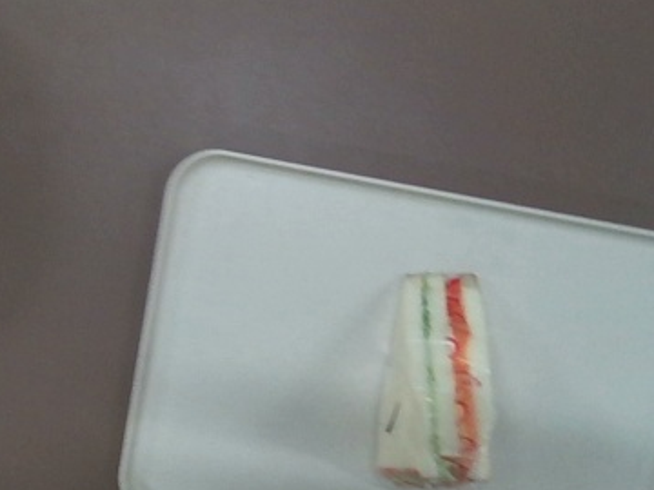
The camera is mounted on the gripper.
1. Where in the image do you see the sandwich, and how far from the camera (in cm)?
column 438, row 382, 43 centimetres
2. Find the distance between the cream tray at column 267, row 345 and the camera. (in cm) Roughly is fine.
48 centimetres
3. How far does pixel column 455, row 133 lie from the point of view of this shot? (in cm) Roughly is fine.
48 centimetres
